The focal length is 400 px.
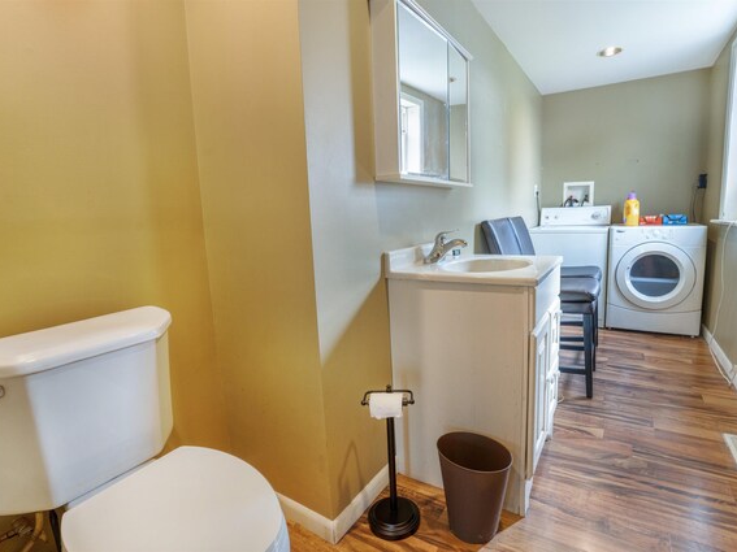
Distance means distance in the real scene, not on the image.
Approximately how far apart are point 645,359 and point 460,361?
6.72 ft

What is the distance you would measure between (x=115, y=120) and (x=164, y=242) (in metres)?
0.37

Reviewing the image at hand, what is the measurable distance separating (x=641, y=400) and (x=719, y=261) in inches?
55.3

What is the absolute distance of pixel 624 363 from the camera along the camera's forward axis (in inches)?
105

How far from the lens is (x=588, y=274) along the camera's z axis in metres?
2.75

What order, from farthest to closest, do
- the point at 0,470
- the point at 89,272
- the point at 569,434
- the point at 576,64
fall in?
the point at 576,64 → the point at 569,434 → the point at 89,272 → the point at 0,470

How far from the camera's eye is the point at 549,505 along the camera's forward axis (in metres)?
1.44

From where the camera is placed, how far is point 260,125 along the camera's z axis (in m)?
1.26

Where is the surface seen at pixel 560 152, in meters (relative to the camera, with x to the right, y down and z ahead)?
(1.96, -1.25, 4.01)

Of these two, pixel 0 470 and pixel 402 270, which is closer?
pixel 0 470

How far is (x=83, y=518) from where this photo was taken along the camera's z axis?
0.86 metres

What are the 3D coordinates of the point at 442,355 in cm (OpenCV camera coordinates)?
(28, 30, 150)

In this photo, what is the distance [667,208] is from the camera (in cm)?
361

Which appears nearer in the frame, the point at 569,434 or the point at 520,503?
the point at 520,503

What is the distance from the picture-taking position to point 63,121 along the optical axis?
1.10 meters

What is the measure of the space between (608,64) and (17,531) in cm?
427

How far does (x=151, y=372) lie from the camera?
1065 mm

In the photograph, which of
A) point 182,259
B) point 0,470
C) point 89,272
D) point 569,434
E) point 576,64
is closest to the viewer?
point 0,470

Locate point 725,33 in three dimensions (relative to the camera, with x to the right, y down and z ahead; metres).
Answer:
(2.44, -1.66, 2.64)

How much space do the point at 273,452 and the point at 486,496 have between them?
740 millimetres

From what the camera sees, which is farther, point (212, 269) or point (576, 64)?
point (576, 64)

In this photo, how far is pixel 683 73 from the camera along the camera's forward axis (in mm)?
3405

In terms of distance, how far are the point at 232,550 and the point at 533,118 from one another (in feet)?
12.9
